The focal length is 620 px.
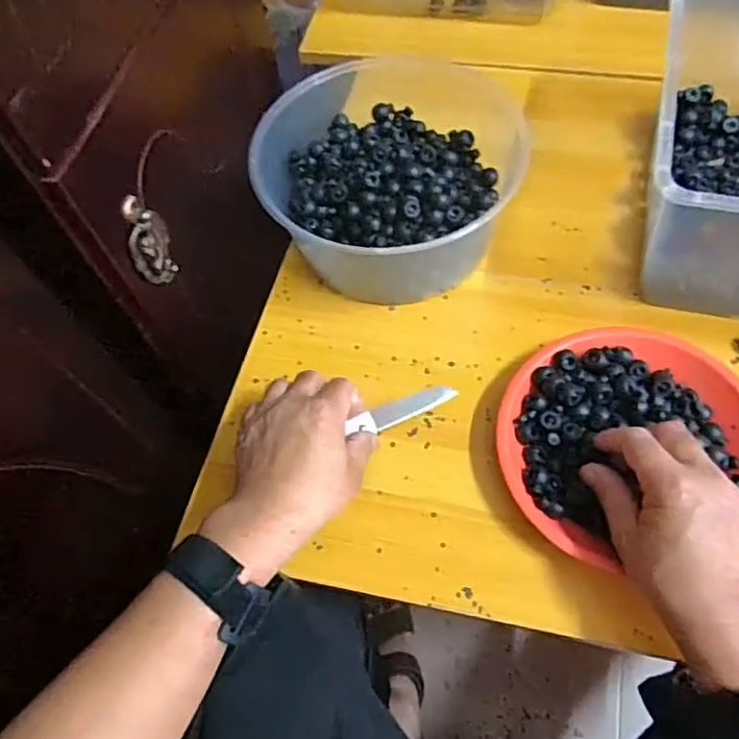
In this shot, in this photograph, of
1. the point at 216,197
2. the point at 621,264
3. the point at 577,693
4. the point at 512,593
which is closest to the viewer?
the point at 512,593

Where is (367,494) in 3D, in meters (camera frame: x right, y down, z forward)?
(-0.001, 0.097, 0.471)

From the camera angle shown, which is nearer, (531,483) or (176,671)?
(176,671)

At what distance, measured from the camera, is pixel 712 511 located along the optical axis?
350 millimetres

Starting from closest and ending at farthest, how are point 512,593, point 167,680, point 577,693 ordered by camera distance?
point 167,680 → point 512,593 → point 577,693

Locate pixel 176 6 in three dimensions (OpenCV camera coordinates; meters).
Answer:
(-0.156, -0.295, 0.530)

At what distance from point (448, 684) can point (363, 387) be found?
54.1 centimetres

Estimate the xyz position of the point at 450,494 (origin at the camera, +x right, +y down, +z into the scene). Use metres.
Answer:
(0.063, 0.096, 0.464)

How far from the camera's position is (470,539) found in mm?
445

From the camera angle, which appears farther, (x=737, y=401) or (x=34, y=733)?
(x=737, y=401)

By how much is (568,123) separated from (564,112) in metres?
0.021

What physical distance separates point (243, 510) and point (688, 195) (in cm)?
35.5

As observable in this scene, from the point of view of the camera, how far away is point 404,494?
46.9 cm

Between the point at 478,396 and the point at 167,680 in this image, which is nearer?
the point at 167,680

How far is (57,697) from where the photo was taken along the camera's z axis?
31.6cm

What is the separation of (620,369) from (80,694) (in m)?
0.411

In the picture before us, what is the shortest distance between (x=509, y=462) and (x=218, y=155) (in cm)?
41.6

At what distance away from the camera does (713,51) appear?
0.677 meters

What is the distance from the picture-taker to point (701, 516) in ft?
1.144

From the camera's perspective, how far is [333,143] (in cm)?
58.1

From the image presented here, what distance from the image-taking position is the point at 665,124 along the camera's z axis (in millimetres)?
438

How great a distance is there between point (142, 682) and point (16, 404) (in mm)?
262

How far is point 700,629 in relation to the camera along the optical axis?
332mm
